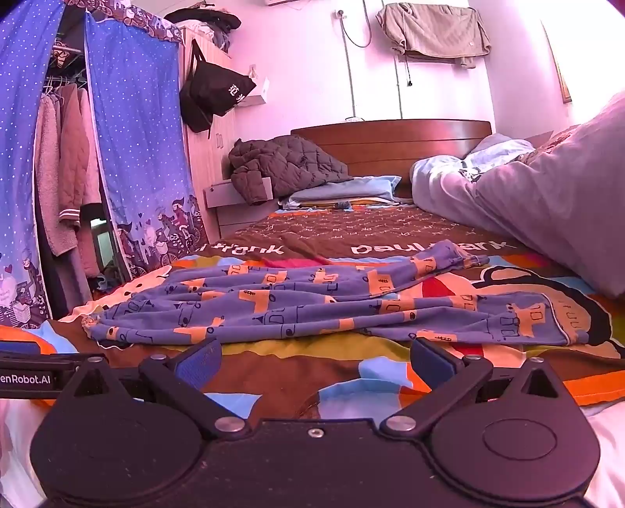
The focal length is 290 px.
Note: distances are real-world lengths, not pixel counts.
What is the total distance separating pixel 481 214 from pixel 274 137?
5.692 ft

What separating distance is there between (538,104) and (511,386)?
1777 millimetres

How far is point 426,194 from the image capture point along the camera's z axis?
1212mm

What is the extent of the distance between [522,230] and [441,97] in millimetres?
1658

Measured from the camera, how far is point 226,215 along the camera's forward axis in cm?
173.3

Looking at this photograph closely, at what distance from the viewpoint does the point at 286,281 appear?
1.698 ft

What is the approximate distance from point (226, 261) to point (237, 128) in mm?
1766

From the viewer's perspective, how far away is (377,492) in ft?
0.120

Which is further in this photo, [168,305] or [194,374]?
[168,305]

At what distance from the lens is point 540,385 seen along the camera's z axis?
0.065 m

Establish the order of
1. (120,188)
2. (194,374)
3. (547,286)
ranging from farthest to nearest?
(120,188), (547,286), (194,374)

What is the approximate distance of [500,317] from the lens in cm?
30.5

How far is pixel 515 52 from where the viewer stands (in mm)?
1089

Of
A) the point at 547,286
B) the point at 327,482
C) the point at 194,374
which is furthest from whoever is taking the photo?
the point at 547,286

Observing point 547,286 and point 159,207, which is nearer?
point 547,286

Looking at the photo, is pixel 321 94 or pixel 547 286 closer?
pixel 547 286

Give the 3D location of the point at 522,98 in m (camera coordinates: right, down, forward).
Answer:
(1.198, -1.009, 1.209)

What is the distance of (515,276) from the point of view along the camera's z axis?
43.1 cm

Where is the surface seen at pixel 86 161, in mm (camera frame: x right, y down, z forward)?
(-790, -361, 703)

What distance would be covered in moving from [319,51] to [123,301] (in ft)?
7.025

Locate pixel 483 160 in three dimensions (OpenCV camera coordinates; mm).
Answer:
(834, -549, 1260)

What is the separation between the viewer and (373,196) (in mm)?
1608

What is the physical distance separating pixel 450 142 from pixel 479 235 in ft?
4.417
